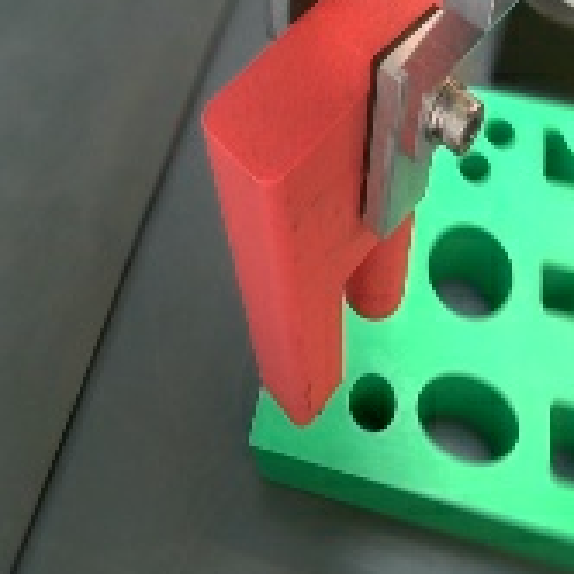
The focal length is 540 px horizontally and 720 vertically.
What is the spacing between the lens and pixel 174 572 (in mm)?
330

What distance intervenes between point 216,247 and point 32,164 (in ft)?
0.434

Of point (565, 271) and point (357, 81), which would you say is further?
point (565, 271)

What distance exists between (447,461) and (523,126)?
0.197m

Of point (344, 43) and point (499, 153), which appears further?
point (499, 153)

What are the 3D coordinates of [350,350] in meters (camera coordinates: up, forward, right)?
(-0.028, 0.321, 0.038)

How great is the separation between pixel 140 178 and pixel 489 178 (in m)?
0.261

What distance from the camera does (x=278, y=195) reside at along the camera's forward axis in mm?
118

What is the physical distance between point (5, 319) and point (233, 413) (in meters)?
0.150

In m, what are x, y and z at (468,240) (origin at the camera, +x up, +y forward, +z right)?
(0.024, 0.359, 0.122)

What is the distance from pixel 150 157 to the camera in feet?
1.433

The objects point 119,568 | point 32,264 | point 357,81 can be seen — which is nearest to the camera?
point 357,81

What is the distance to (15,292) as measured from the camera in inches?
13.94

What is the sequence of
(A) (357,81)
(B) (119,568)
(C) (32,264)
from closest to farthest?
(A) (357,81) → (B) (119,568) → (C) (32,264)

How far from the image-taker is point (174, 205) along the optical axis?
0.436 metres

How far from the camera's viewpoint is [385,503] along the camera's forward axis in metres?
0.313

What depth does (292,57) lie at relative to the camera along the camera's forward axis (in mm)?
129

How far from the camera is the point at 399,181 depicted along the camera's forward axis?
5.39 inches

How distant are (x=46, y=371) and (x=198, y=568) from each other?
13.8 cm

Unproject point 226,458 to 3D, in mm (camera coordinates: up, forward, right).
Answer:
(-83, 354, -39)

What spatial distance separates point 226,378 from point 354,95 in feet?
0.889

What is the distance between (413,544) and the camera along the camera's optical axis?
323 millimetres
